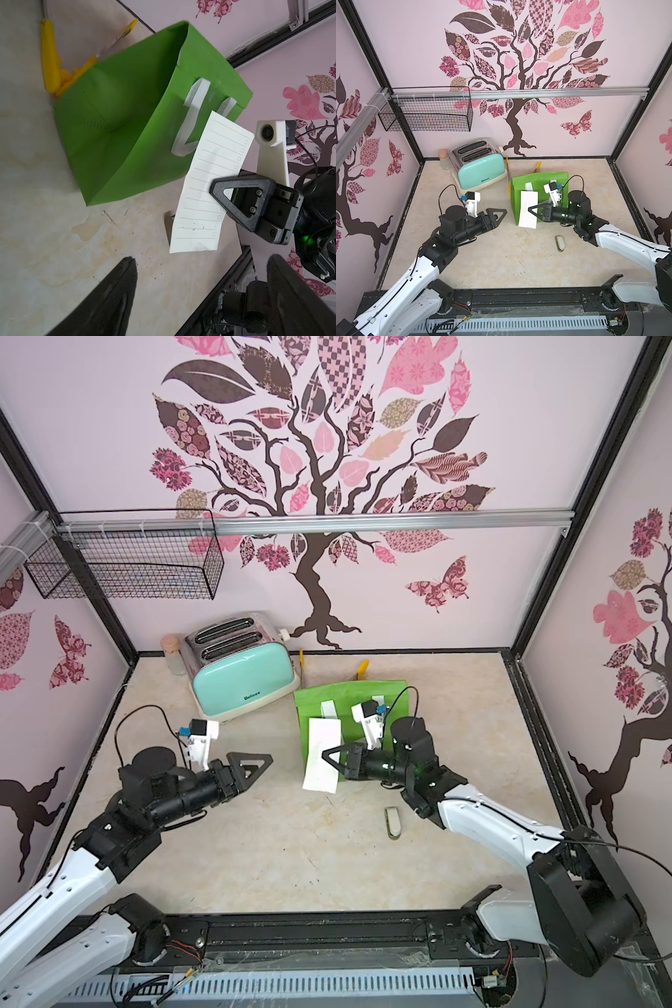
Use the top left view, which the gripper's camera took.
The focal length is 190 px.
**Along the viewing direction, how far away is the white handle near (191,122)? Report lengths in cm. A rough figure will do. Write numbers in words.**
Twenty-five centimetres.

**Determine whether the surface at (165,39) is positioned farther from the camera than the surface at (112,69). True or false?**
False.

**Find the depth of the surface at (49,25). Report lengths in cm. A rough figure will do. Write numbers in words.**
Thirty centimetres.

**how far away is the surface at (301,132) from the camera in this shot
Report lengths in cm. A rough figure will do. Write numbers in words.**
Sixty-five centimetres.

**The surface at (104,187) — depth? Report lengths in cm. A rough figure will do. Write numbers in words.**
Twenty-five centimetres.

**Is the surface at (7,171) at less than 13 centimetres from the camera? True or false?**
False.

